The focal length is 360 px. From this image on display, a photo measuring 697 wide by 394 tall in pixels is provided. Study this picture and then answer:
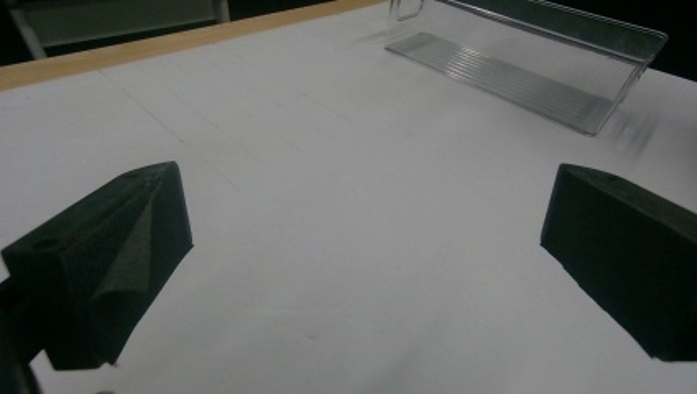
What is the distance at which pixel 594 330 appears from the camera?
0.25 meters

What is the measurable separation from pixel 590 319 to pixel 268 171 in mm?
287

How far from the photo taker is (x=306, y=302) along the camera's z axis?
245mm

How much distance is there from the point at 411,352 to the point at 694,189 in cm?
37.5

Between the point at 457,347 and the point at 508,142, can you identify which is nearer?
the point at 457,347

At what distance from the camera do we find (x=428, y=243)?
293mm

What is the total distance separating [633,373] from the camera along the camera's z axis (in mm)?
228

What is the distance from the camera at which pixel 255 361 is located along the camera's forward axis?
21.1cm

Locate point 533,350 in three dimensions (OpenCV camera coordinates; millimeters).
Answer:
(122, 101, 234)

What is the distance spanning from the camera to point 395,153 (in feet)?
1.24

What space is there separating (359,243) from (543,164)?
23.7 cm

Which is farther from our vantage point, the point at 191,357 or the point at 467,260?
the point at 467,260

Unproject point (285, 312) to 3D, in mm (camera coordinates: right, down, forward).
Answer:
(-43, 77, 239)

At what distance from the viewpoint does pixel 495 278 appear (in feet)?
0.90

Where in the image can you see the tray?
(526, 69)

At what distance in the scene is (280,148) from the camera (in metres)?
0.37

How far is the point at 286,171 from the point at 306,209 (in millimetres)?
54

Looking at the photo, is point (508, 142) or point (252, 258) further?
point (508, 142)
